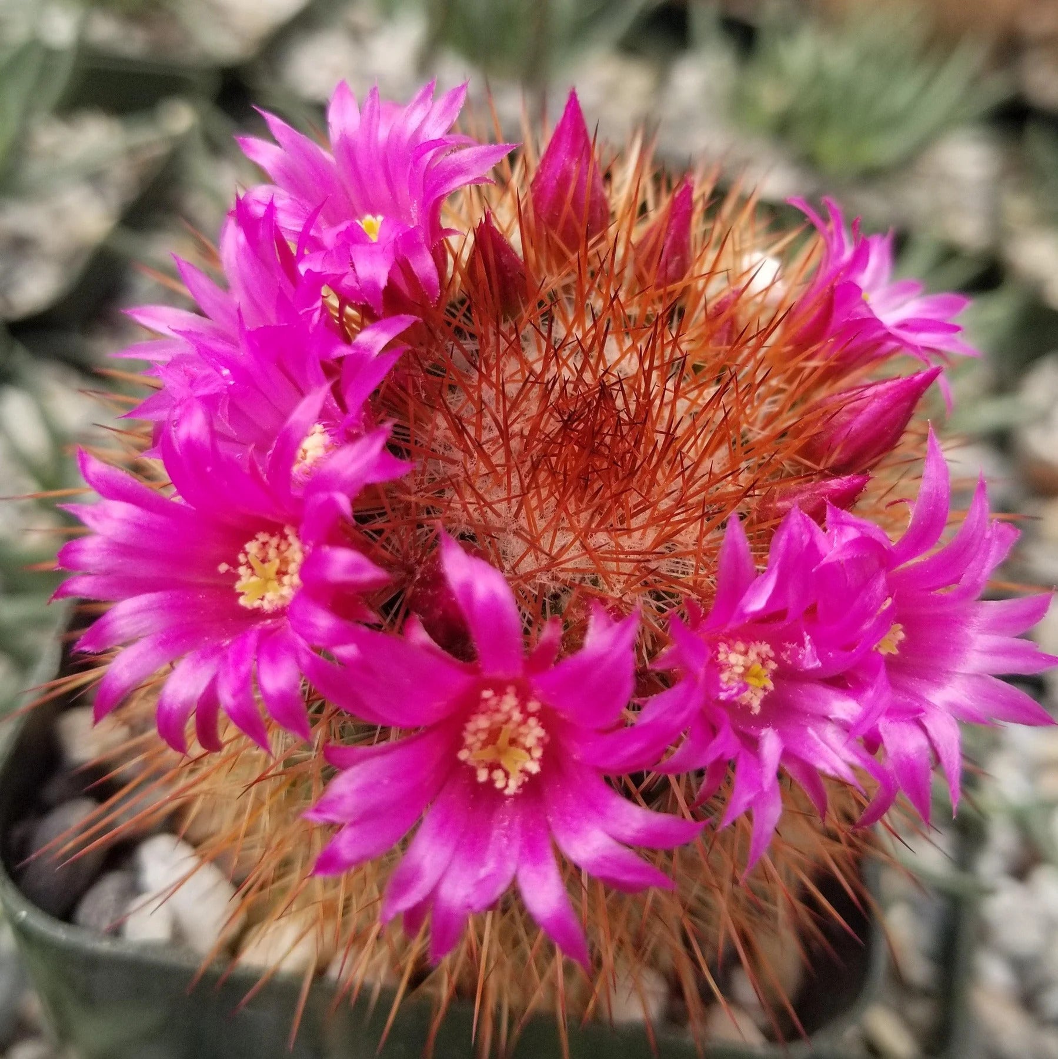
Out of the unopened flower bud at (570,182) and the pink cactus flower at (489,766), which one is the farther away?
The unopened flower bud
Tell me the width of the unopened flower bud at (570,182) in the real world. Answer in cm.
0.7cm
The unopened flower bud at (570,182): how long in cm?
1.5cm
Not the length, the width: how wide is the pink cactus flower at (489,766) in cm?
3.3cm
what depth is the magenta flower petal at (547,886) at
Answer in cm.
10.8cm
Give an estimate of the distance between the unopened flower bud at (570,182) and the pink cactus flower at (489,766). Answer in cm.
5.9cm
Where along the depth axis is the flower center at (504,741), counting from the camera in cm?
11.3cm
